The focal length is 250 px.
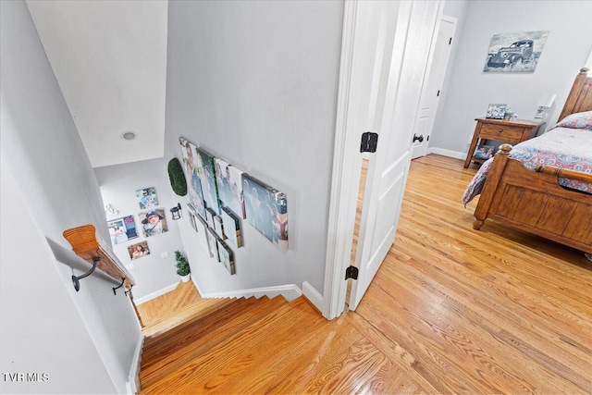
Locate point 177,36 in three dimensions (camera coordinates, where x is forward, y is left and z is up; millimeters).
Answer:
(2072, 1001, 1356)

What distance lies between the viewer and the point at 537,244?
2.12 m

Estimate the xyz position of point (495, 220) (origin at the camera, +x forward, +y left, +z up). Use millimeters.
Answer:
(2225, -1803, -209)

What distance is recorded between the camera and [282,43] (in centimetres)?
111

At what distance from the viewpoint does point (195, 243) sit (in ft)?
13.4

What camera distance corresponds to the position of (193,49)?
6.17ft

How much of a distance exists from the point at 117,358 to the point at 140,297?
4.18 meters

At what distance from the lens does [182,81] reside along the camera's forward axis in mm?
2279

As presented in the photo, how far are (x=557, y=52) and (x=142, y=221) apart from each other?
21.8ft

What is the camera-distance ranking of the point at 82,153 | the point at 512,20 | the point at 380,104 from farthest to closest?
the point at 512,20
the point at 82,153
the point at 380,104

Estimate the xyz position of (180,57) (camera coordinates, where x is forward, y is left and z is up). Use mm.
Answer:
(2154, 1009, 1223)

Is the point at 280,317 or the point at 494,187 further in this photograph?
the point at 494,187

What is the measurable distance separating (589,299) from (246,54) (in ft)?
8.64

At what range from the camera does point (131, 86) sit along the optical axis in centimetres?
259

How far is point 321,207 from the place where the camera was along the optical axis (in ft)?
4.05

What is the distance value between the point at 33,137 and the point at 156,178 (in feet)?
11.2

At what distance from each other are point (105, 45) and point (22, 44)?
904mm

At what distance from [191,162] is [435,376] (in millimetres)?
2676

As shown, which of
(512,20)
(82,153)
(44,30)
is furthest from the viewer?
(512,20)

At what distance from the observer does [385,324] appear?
1445 mm

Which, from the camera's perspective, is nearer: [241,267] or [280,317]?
[280,317]

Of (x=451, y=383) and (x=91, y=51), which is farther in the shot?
(x=91, y=51)

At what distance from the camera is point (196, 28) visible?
174 centimetres
